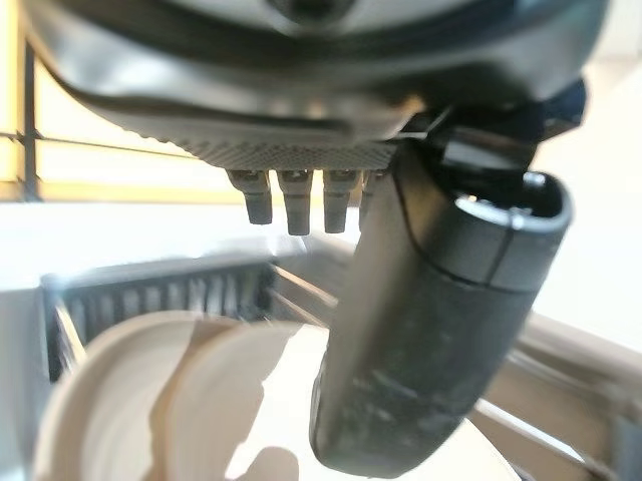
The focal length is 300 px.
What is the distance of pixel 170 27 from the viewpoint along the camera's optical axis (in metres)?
0.04

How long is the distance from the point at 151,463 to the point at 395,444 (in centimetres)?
11.9

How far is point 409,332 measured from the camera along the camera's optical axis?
5.9cm

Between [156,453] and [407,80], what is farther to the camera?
[156,453]

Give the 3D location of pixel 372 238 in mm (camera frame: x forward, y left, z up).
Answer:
(61, -8, 3)

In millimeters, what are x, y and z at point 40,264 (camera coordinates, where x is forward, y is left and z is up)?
(230, 221, -9)

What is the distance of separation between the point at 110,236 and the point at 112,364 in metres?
0.17

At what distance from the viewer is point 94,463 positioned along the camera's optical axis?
0.13 meters

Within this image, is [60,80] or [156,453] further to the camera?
[156,453]

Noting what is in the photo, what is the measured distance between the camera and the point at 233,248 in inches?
13.60

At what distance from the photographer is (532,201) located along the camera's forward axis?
0.05 m

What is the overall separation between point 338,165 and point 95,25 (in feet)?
0.17

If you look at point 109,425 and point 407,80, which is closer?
point 407,80

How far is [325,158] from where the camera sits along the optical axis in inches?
2.86

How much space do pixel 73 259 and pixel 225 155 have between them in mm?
249

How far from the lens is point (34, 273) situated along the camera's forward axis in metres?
0.23

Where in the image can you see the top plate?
(231, 391)

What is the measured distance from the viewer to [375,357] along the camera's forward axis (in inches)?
2.54
